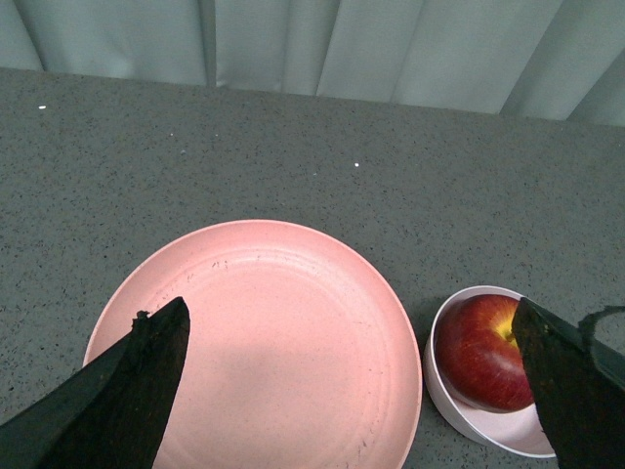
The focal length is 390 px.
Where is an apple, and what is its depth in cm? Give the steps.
Location: (476, 349)
Edges: (471, 297), (489, 411)
Size in pixels = sqrt((489 - 471)^2 + (411 - 297)^2) = 115 px
Real size ≈ 7.5 cm
Distance from the camera = focal length * real size / size in pixels = 390 * 7.5 / 115 = 25.4 cm
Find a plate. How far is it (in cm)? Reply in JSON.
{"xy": [303, 370], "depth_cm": 28.4}
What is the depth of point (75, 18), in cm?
41.8
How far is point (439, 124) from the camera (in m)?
0.51
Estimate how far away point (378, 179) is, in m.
0.43
